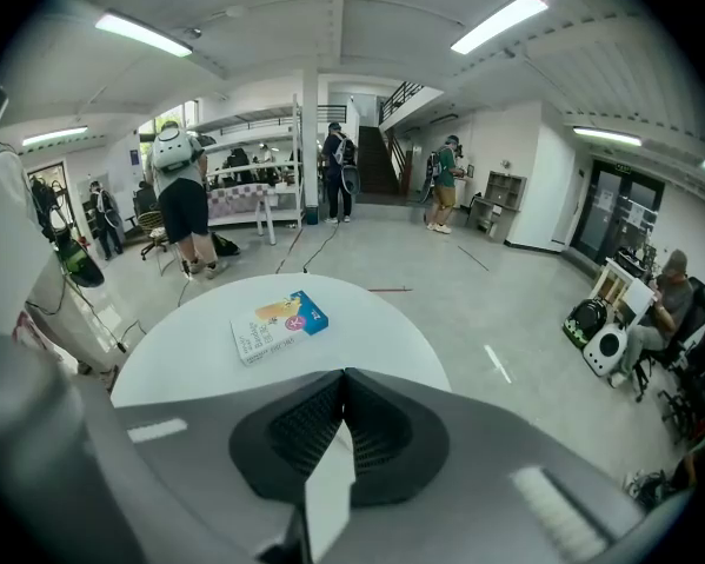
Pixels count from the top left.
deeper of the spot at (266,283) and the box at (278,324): spot at (266,283)
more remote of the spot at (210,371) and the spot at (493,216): spot at (493,216)
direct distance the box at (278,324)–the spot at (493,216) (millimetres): 3641
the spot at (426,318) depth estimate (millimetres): 1196
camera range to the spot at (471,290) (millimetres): 1494
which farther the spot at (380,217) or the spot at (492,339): spot at (380,217)
